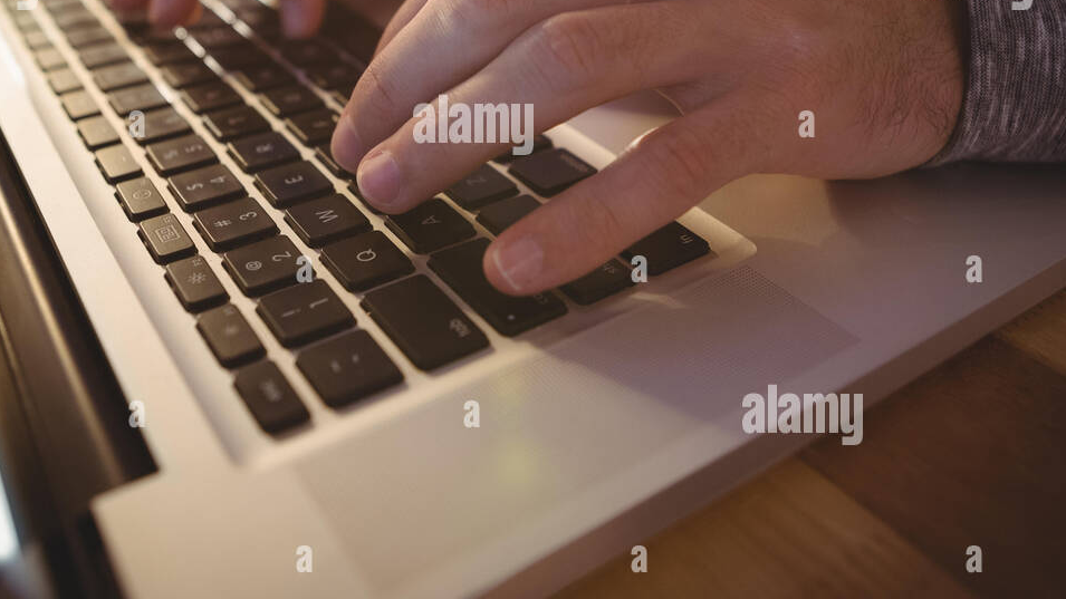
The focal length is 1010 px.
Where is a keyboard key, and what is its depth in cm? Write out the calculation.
Location: (488, 296)
Opposite edges: (434, 255), (541, 324)
Size in pixels = √((541 − 434)² + (324 − 255)²) = 127 px
Actual size ≈ 2.9 cm
Distance from the camera = focal length × actual size ÷ size in pixels = 1010 × 2.9 ÷ 127 = 23.1 cm
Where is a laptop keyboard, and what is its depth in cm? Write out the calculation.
Location: (290, 195)
Opposite edges: (7, 5), (511, 335)
Size in pixels = √((511 − 7)² + (335 − 5)²) = 602 px
Actual size ≈ 15.7 cm
Distance from the camera = focal length × actual size ÷ size in pixels = 1010 × 15.7 ÷ 602 = 26.3 cm
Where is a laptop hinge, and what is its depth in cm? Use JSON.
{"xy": [15, 310], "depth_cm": 23.7}
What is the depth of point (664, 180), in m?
0.24
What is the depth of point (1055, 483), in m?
0.21
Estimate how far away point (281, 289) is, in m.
0.23
